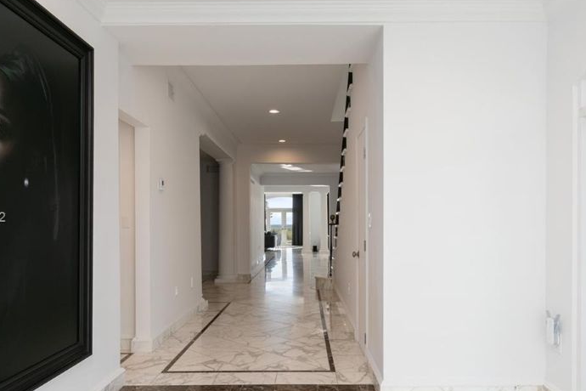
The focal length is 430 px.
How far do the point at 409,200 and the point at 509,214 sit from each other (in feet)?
2.37

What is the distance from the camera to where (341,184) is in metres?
5.71

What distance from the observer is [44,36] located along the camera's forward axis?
97.0 inches

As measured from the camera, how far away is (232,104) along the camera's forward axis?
20.5 ft

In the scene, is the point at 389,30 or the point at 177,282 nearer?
the point at 389,30

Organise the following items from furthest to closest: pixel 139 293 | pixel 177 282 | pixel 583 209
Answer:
pixel 177 282
pixel 139 293
pixel 583 209

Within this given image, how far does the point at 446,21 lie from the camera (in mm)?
3048

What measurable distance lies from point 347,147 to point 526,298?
2758 millimetres

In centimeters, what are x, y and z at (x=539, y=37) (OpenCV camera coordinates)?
(175, -111, 302)

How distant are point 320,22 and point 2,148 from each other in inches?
82.1

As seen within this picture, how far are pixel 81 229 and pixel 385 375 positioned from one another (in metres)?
2.26

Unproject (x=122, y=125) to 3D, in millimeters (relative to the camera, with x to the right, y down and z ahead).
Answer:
(-1621, -657, 4236)

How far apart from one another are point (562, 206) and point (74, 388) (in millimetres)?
3364

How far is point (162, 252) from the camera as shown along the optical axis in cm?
453

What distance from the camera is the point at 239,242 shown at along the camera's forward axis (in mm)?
8900

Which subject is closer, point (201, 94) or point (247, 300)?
point (201, 94)

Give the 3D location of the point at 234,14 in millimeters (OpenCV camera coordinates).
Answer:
(-394, -1242, 3073)

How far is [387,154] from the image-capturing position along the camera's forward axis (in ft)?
9.93

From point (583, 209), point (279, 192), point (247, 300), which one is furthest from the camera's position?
point (279, 192)

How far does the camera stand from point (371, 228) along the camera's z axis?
11.4 ft

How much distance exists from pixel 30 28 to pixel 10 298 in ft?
4.53

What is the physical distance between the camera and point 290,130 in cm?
786

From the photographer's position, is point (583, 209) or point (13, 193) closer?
point (13, 193)
